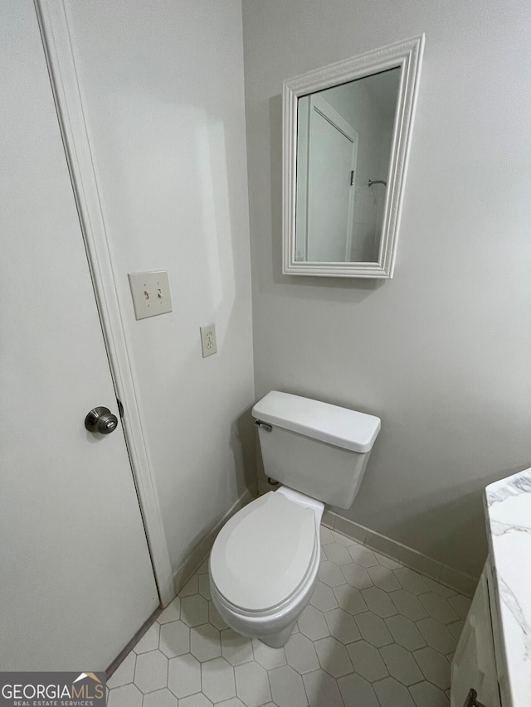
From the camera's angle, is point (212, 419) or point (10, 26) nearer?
point (10, 26)

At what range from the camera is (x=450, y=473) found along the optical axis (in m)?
1.04

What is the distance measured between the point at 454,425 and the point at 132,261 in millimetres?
1141

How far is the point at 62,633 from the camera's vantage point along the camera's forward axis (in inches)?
30.0

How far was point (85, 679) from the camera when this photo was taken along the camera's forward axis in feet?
2.77

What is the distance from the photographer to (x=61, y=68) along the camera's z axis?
1.82ft

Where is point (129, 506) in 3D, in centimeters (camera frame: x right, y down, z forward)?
(-42, 47, 89)

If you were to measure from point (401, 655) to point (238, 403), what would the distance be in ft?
3.48

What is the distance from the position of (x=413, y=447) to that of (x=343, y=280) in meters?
0.68

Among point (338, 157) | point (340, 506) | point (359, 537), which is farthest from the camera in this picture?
point (359, 537)

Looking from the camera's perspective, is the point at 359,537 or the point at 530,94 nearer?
the point at 530,94

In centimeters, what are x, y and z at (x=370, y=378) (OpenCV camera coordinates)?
(40, 9, 108)

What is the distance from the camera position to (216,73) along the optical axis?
35.0 inches

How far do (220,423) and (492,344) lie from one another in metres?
1.00

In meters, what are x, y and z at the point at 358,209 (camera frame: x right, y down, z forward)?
(0.31, -0.48, 0.95)

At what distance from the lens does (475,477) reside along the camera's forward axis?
100cm

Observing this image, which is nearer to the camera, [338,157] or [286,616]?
[286,616]

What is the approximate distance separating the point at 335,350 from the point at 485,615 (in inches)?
31.2

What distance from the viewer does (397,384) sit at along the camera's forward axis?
3.42 ft

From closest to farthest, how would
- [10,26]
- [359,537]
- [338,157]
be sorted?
[10,26] < [338,157] < [359,537]

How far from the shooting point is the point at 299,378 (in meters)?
1.24

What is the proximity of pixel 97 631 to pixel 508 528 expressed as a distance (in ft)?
3.81

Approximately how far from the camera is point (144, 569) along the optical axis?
1.00 metres
